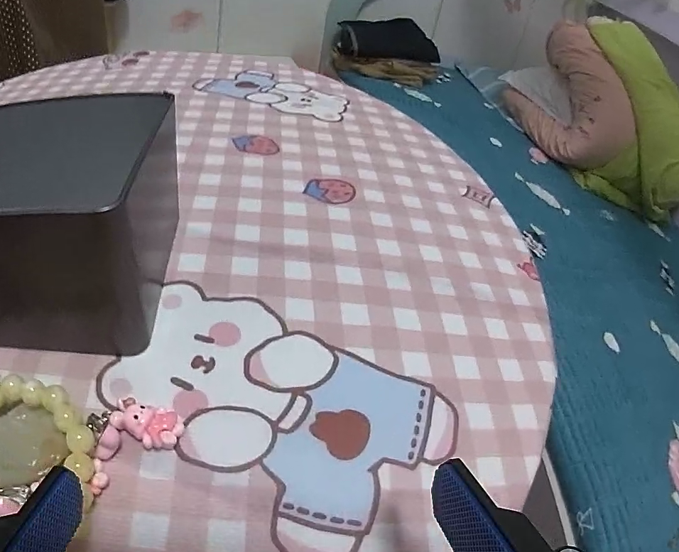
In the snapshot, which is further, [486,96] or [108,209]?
[486,96]

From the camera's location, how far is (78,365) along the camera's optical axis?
5.66 inches

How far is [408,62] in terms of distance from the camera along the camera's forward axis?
136.8cm

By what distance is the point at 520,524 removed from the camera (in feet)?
0.255

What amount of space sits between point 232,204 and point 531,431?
186 millimetres

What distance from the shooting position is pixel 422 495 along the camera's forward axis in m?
0.139

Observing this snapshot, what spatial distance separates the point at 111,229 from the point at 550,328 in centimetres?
21.4

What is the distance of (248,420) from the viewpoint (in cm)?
14.5

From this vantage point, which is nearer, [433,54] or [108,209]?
[108,209]

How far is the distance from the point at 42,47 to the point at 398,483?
0.957 metres

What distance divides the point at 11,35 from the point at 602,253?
1.337m

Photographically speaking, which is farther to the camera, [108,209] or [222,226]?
[222,226]

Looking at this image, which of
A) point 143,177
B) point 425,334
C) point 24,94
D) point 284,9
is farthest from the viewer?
point 284,9

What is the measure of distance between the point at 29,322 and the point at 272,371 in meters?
0.096

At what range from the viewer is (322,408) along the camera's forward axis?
15.6cm

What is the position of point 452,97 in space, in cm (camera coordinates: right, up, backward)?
(41.0, 62.6, -141.9)

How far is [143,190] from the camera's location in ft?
0.444

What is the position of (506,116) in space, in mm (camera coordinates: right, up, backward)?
(626, 594, -1458)

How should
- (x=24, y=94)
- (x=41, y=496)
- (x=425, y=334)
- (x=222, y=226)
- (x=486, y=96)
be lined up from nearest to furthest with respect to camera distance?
(x=41, y=496) < (x=425, y=334) < (x=222, y=226) < (x=24, y=94) < (x=486, y=96)

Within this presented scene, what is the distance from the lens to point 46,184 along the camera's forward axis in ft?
0.627

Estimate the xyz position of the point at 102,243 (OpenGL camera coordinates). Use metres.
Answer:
(-0.068, 0.012, -0.115)

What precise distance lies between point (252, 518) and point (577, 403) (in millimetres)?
600

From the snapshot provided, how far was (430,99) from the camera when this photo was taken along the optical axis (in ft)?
4.382
